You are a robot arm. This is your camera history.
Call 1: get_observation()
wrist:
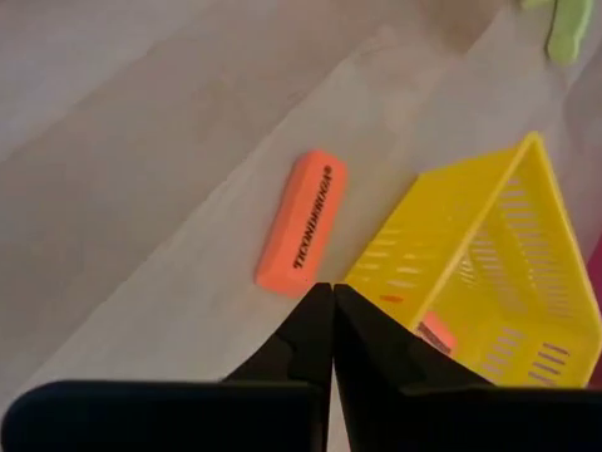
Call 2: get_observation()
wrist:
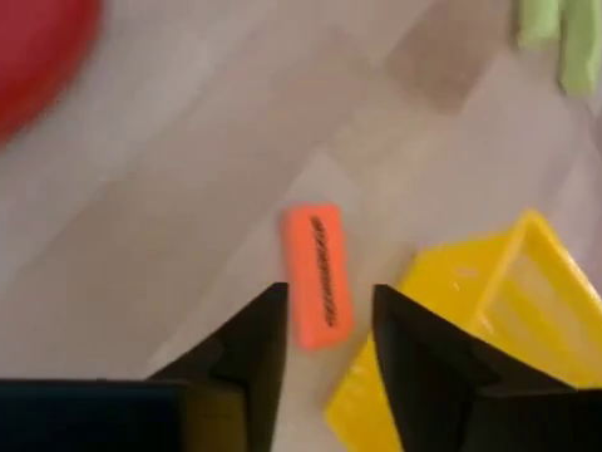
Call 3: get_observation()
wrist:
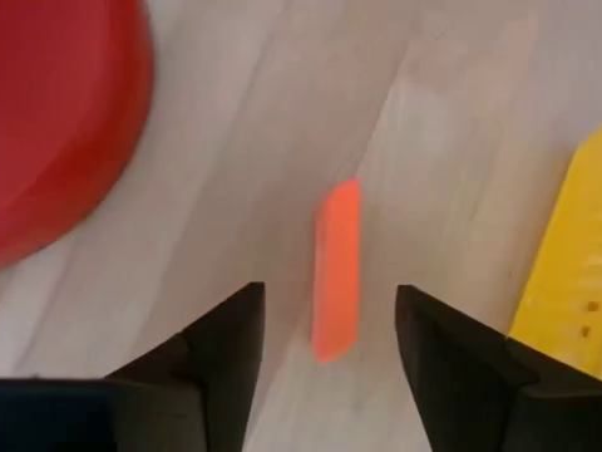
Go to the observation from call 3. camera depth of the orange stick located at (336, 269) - 13.9cm
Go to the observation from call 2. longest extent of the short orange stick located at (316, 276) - 5.6cm
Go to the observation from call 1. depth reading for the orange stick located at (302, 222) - 16.1cm
